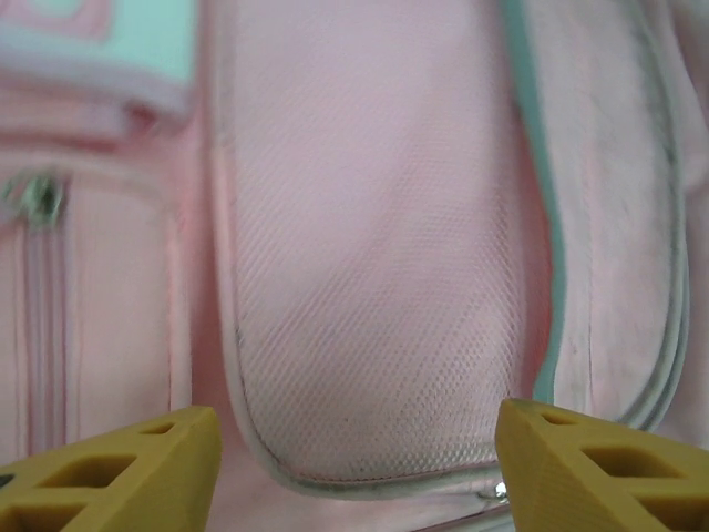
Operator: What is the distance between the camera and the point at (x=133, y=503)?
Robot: 6.0 centimetres.
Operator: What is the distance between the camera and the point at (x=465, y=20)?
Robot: 15.6 centimetres.
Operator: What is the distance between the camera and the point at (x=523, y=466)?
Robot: 7.9 centimetres.
